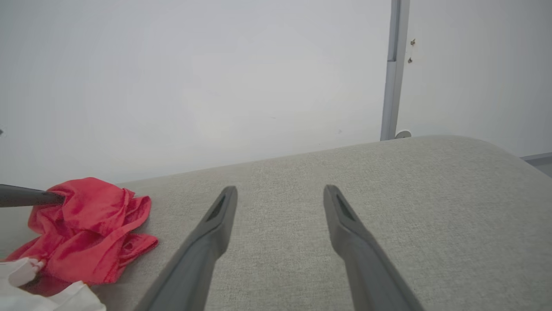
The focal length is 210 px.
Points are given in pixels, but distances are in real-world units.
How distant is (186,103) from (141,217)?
284 millimetres

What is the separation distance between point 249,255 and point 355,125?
417 millimetres

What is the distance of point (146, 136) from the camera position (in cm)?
52.0

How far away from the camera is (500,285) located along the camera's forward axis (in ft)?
0.508

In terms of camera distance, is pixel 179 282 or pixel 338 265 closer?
pixel 179 282

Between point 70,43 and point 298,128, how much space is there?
1.667 ft

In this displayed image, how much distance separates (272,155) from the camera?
0.558 meters

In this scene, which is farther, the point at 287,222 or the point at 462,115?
the point at 462,115

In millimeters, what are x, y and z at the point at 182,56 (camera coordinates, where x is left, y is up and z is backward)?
(191, 202, -435)

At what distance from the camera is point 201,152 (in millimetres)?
549

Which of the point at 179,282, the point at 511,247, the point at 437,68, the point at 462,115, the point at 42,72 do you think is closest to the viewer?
the point at 179,282

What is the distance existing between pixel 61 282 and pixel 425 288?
0.322 metres

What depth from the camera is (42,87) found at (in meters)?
0.449

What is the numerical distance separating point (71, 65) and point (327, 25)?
0.534m

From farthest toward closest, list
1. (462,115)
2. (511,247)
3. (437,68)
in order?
(462,115) → (437,68) → (511,247)

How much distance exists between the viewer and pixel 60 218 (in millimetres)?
265

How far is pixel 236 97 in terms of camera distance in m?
0.481

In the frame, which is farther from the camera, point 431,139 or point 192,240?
point 431,139

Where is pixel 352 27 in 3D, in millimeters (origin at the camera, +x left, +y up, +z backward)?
(-152, 253, -420)

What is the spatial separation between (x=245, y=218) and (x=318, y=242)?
0.091m

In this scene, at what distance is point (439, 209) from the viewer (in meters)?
0.225

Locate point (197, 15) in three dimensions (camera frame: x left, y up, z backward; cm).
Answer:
(14.8, 26.4, -39.9)

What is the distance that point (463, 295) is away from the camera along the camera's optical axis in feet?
0.509
